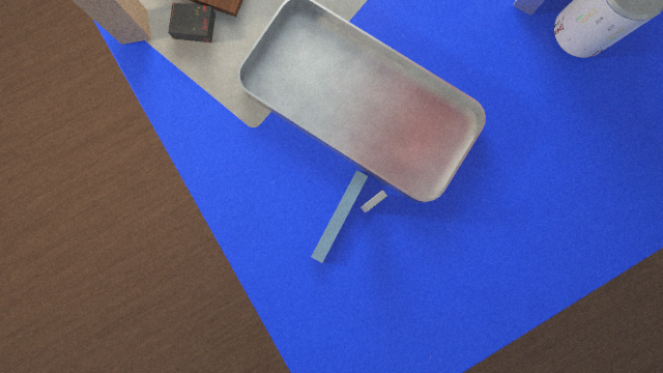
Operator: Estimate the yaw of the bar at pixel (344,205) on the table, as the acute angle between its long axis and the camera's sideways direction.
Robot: Roughly 62 deg
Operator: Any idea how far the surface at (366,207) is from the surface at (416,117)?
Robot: Roughly 14.8cm
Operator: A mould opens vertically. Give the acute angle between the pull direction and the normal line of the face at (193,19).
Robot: Roughly 0 deg
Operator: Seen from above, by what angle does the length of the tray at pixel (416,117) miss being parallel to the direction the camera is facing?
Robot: Roughly 58 deg
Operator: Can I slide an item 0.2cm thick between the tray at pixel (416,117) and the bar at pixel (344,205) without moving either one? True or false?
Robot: True
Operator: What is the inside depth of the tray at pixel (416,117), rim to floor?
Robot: Roughly 2.3cm
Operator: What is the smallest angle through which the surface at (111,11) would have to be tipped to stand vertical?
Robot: Roughly 0 deg
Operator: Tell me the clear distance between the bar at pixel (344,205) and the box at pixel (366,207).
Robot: Roughly 1.0cm
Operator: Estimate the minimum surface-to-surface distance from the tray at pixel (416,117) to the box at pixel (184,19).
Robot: Roughly 5.8cm
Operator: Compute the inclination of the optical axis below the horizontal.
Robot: Roughly 84 deg
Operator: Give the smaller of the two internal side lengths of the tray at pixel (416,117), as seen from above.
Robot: Roughly 14.0cm
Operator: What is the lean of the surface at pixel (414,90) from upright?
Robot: Roughly 90 deg
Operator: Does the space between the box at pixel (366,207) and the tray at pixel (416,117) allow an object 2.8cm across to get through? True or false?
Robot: False
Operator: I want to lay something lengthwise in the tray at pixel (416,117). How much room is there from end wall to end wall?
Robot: Roughly 29.1cm
